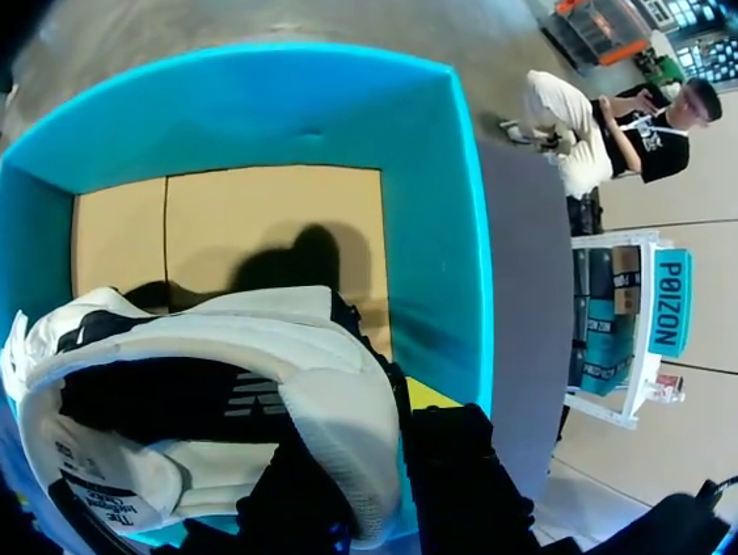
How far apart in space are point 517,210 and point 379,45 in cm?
139.0

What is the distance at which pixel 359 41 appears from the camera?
3.454ft

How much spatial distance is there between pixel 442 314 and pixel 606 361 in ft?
4.09

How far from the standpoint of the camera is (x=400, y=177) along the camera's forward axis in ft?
0.70

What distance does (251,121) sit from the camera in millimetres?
157

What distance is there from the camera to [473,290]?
13.7 centimetres

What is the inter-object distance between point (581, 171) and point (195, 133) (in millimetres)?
1151

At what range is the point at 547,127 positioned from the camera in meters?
0.96

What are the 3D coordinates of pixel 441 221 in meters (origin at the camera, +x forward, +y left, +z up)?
(0.162, -0.044, 0.034)

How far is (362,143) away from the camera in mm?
207

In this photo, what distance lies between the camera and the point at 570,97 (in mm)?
727

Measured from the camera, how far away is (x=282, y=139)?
189 mm

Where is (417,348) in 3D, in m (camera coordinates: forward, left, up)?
(0.210, -0.038, -0.056)

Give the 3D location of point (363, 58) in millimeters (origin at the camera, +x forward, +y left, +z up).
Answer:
(114, 5, 118)

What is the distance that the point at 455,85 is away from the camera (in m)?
0.13

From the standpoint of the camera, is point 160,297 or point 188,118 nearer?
point 188,118

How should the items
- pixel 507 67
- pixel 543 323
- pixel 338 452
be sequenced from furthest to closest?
pixel 507 67 → pixel 543 323 → pixel 338 452

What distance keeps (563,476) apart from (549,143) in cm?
213.9

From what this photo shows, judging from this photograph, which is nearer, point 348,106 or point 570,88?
point 348,106

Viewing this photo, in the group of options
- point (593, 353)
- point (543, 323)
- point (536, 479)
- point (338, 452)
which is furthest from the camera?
point (593, 353)

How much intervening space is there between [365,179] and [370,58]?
5.51 inches

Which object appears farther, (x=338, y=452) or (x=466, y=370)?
(x=466, y=370)

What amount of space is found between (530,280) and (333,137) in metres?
0.29
